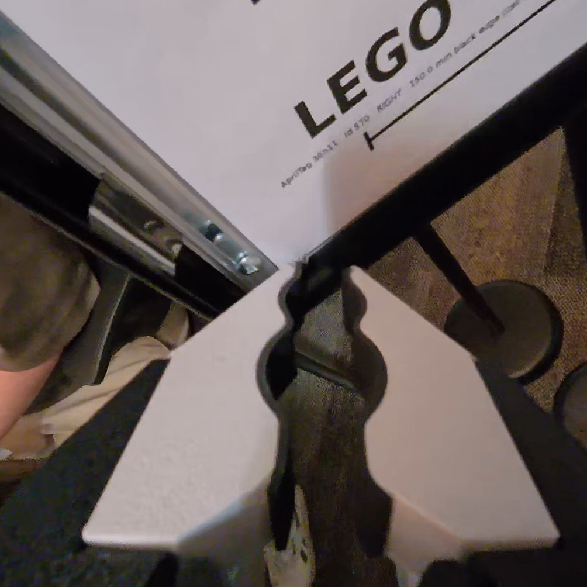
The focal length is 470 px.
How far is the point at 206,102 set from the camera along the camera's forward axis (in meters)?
0.10

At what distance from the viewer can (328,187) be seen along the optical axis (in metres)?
0.13

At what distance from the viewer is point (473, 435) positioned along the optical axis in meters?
0.08

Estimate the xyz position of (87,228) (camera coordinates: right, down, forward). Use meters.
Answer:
(-0.050, -0.015, 0.121)

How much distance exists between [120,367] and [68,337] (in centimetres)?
15.5

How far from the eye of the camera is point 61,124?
0.336 ft

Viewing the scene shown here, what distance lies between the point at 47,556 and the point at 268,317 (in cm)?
6.2

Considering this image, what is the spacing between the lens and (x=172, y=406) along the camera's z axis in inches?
3.38

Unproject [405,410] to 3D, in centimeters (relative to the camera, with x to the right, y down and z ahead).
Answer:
(2.0, 2.1, 8.2)

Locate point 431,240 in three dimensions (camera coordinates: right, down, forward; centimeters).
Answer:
(19.3, -7.1, 64.8)

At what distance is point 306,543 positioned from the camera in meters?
1.07

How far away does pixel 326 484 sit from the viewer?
1129mm

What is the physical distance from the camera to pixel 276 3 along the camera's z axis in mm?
96

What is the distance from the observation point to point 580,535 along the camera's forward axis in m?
0.06
